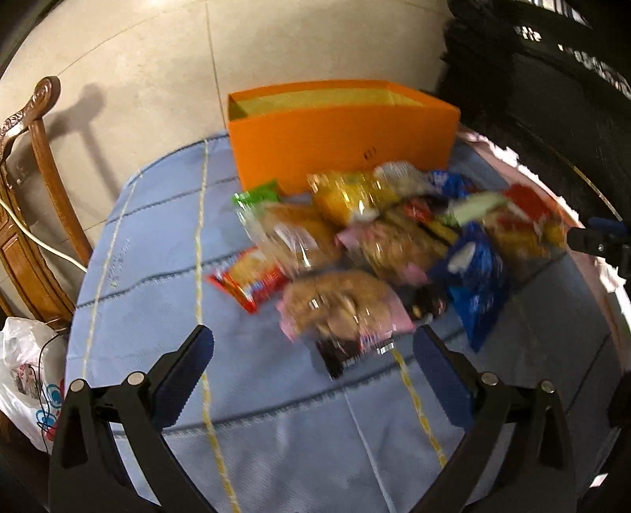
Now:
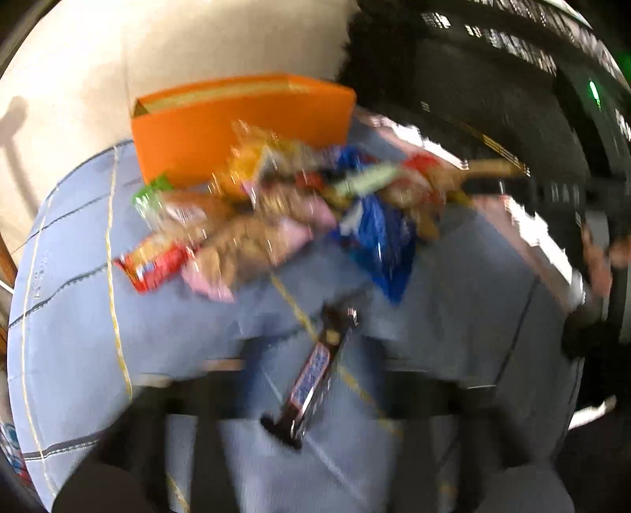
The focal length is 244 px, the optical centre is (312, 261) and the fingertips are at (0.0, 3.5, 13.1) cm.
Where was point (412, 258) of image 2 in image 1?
[504, 302]
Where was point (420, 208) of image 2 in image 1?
[520, 251]
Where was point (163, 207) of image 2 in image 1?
[270, 226]
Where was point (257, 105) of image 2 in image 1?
[360, 117]
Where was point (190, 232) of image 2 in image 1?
[298, 260]
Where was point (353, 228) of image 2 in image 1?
[461, 268]
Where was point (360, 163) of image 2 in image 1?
[465, 192]
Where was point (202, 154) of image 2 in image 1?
[302, 163]
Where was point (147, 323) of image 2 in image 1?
[239, 339]
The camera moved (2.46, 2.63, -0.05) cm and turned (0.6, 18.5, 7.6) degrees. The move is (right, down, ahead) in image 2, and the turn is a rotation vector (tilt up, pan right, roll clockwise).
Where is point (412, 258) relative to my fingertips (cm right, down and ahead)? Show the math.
Match in image 1: (504, 302)
Lens distortion: too large to triangulate
Estimated depth ≈ 22.8 cm
Right of the camera ≈ 9.9 cm
Down from the camera ≈ -0.3 cm
From the fingertips = (right, down, depth) − fingertips = (9.9, -0.3, 22.8) − (0.0, 3.5, 13.1) = (9.9, -3.8, 9.7) cm
Between the fingers? no
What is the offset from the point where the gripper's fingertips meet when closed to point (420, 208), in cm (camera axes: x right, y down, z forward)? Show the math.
Match in image 1: (520, 251)
Lens distortion: too large to triangulate
Estimated depth ≈ 25.9 cm
Right of the camera ≈ 12.6 cm
Down from the camera ≈ -6.1 cm
From the fingertips = (right, down, depth) − fingertips = (12.6, -6.1, 25.9) − (0.0, 3.5, 13.1) = (12.6, -9.6, 12.8) cm
Between the fingers? no
